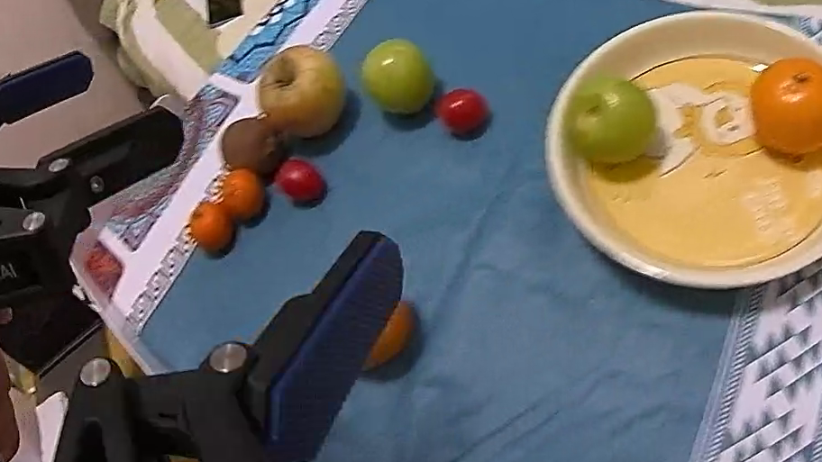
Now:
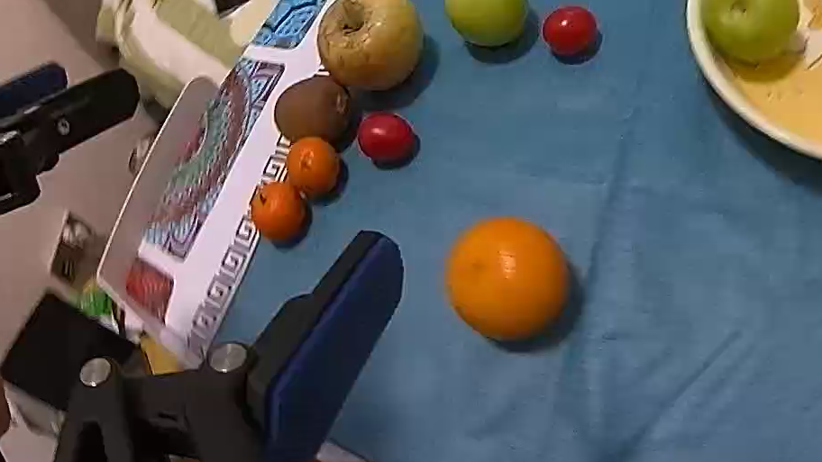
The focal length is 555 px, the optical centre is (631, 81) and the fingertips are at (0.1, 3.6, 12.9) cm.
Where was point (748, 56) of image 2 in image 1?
[603, 158]
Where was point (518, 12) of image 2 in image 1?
[425, 87]
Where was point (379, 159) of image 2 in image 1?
[293, 198]
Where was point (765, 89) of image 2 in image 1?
[616, 190]
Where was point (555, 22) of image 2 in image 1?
[451, 101]
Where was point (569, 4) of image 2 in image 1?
[466, 87]
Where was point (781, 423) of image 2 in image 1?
out of view
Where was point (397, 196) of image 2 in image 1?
[303, 231]
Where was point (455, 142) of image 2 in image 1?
[355, 194]
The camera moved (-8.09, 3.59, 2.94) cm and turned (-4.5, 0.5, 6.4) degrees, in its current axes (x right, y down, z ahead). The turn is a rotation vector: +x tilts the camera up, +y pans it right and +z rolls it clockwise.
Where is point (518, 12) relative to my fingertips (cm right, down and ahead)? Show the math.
Match in image 1: (425, 87)
Lens distortion: too large to triangulate
Depth: about 34.2 cm
Right of the camera: about -7.1 cm
Down from the camera: about -4.4 cm
From the fingertips = (right, down, depth) - fingertips = (-7.1, -4.4, 34.2) - (0.1, 3.6, 12.9) = (-7.2, -8.0, 21.3) cm
Between the fingers? no
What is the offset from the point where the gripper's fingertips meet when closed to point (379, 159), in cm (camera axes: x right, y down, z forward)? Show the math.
Match in image 1: (293, 198)
Lens distortion: too large to triangulate
Depth: about 31.0 cm
Right of the camera: about -15.3 cm
Down from the camera: about 4.8 cm
From the fingertips = (right, down, depth) - fingertips = (-15.3, 4.8, 31.0) - (0.1, 3.6, 12.9) = (-15.4, 1.2, 18.1) cm
Between the fingers? no
